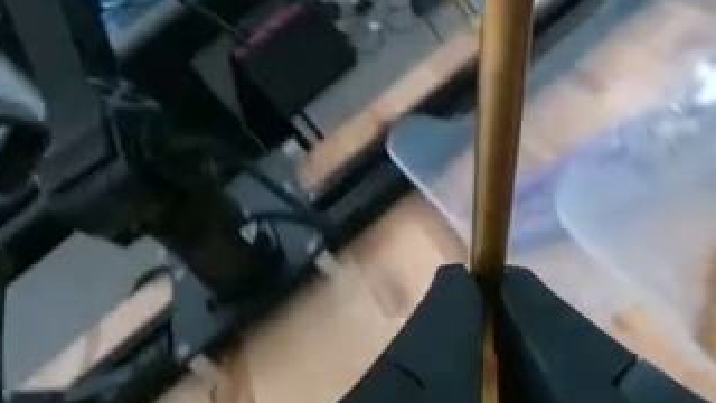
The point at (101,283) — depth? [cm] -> 76.8
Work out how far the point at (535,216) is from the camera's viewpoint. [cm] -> 38.5
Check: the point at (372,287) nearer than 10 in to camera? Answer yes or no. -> no
